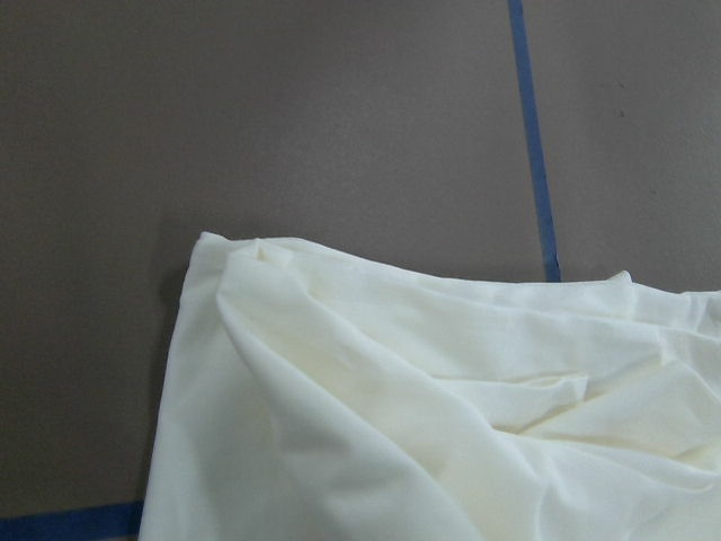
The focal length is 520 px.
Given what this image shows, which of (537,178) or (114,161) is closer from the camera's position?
(114,161)

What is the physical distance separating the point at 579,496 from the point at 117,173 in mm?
221

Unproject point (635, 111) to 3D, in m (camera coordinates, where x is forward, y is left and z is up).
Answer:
(0.321, -0.169, 0.100)

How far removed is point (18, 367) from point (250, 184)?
0.100 metres

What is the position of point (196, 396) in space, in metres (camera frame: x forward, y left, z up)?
(0.176, 0.055, -0.041)

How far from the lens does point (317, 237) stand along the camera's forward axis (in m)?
0.212

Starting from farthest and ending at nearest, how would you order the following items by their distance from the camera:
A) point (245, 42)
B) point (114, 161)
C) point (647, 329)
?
point (647, 329) → point (245, 42) → point (114, 161)

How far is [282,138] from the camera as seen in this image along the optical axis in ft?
0.705

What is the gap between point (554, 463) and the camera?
8.49 inches

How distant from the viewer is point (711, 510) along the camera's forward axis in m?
0.255

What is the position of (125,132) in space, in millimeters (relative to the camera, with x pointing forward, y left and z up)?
(189, 85, 51)

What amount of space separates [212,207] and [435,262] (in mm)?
98

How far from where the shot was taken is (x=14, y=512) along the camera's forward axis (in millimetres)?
153

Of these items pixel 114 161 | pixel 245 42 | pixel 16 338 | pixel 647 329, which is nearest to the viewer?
pixel 16 338

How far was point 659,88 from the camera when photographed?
0.335 metres

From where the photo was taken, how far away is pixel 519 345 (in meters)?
0.224

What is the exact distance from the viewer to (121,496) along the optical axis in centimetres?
16.5

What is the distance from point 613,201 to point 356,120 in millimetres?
159

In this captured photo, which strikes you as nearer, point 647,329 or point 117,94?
point 117,94

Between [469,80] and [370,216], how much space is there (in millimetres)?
99

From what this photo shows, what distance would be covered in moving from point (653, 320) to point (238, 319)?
21.0 cm

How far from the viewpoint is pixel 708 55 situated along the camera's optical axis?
0.368 m
